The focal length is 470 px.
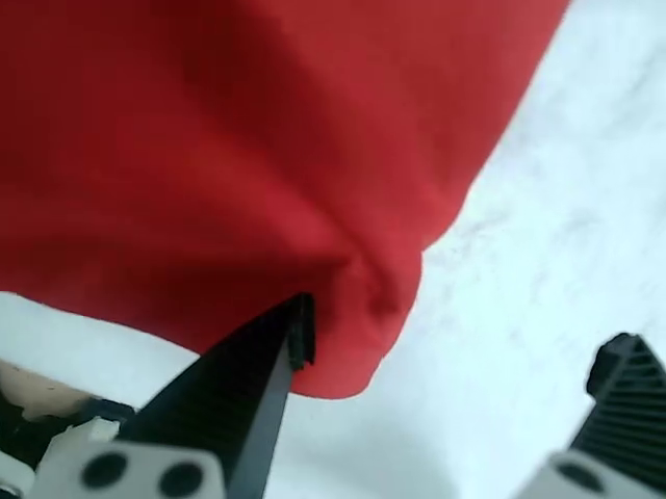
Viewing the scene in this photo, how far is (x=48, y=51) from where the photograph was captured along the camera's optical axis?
0.373 feet

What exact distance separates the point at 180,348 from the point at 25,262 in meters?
0.061

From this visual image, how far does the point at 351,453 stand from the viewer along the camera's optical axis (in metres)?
0.221

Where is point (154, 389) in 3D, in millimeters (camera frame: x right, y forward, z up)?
(-77, 192, -57)

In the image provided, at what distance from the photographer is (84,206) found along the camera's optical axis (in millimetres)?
133

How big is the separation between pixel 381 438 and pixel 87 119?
17.3 centimetres

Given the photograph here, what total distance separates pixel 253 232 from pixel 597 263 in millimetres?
116

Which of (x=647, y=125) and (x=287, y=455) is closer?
(x=647, y=125)

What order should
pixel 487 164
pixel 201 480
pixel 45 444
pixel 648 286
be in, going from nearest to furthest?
pixel 201 480 < pixel 487 164 < pixel 648 286 < pixel 45 444

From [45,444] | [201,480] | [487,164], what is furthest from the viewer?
[45,444]

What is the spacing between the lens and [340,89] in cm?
11.6

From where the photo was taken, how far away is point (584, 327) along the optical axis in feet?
0.585

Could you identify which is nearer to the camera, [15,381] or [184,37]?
[184,37]

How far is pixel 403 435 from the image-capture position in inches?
8.43

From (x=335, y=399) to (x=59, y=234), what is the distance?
122mm

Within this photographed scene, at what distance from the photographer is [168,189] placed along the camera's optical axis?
132 millimetres

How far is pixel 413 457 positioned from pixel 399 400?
1.75 inches

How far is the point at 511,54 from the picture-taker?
0.390ft

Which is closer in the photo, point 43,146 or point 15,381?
point 43,146

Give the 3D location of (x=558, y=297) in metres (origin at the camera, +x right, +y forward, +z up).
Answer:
(0.077, 0.169, -0.017)

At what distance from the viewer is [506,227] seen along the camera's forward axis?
15.2 centimetres

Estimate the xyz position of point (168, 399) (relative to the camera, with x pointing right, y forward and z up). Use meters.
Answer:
(-0.033, 0.090, -0.029)

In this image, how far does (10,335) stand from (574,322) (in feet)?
0.686
